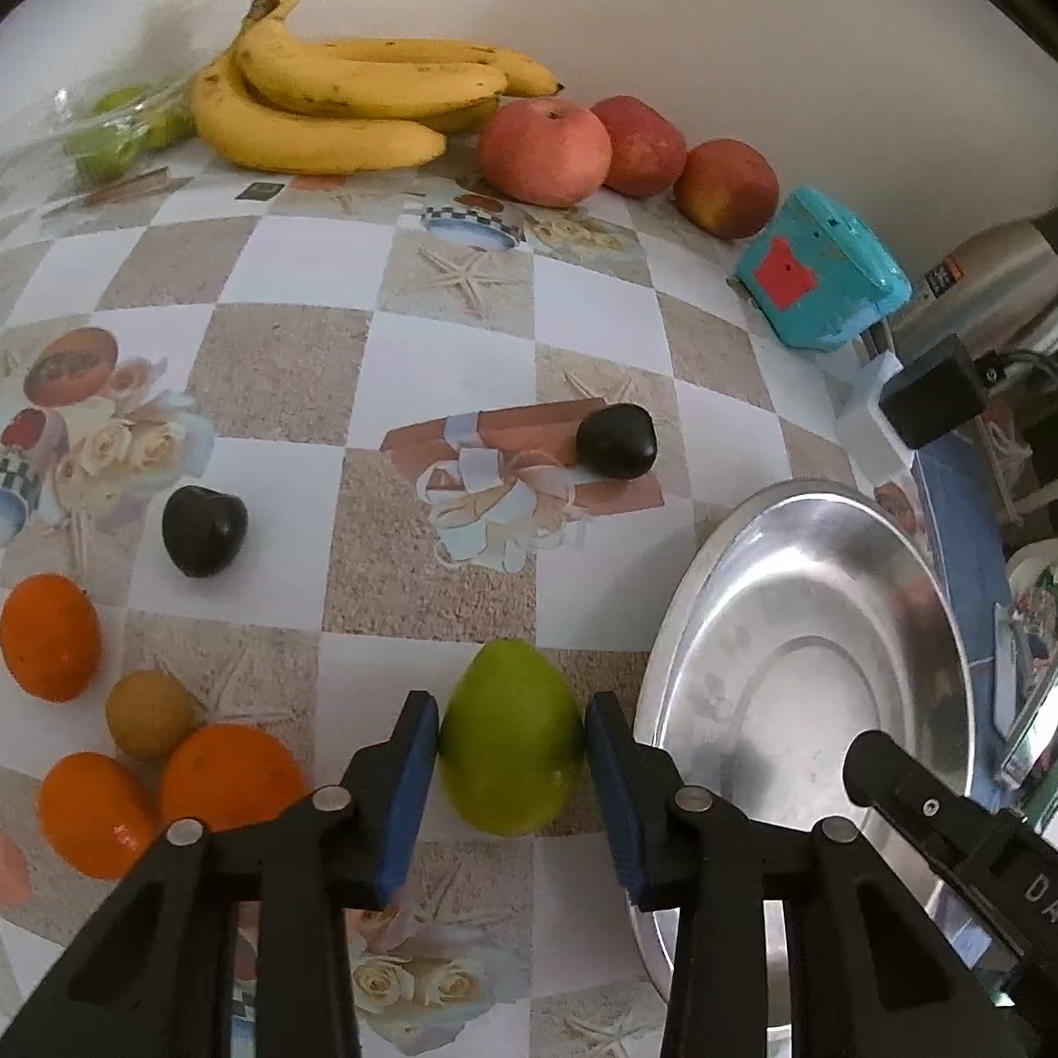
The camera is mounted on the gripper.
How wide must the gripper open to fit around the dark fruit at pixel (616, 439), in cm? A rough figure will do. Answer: Around 3 cm, I'd say.
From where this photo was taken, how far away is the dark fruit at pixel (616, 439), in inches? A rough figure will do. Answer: I'd say 7 in.
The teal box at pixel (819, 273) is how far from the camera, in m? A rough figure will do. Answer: Around 0.20 m.
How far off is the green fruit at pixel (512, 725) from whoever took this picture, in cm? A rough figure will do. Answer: Roughly 11 cm from the viewpoint.
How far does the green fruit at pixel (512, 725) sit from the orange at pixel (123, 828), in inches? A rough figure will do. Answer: Straight line: 4 in.
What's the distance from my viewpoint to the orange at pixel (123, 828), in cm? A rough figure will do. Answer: Roughly 9 cm from the viewpoint.
